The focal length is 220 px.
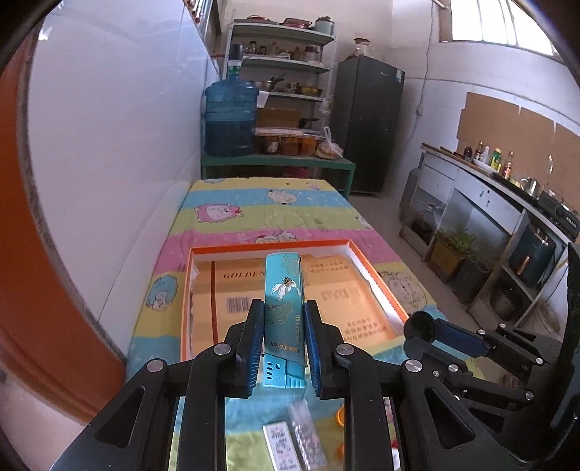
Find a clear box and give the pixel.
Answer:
(306,435)

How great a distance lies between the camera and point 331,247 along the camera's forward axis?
431 millimetres

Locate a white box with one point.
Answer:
[281,447]

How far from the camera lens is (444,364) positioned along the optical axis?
0.102m

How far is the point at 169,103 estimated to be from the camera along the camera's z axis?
0.388 metres

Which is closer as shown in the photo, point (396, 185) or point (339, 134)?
point (339, 134)

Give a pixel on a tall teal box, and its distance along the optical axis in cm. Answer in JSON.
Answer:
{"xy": [284, 301], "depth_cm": 12.3}

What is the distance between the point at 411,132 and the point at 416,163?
0.351 metres

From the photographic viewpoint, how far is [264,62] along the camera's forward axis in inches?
62.27

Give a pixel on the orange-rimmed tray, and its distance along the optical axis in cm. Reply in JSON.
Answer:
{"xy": [344, 290], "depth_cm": 35.5}

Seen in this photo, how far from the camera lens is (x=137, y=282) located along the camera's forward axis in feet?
0.931

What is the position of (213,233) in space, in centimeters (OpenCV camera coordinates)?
(-15.5, -3.1, 46.1)

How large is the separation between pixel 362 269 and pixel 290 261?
0.955ft

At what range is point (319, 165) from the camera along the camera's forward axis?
111.2cm

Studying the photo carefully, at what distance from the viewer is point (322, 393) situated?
60 mm

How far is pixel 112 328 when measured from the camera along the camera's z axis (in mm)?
193

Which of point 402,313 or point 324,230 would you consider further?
point 324,230

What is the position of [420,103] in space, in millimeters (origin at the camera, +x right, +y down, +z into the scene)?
(1383, -1488, 1633)

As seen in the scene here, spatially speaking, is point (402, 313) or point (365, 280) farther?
point (365, 280)

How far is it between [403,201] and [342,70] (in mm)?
1476

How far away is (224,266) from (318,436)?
298mm
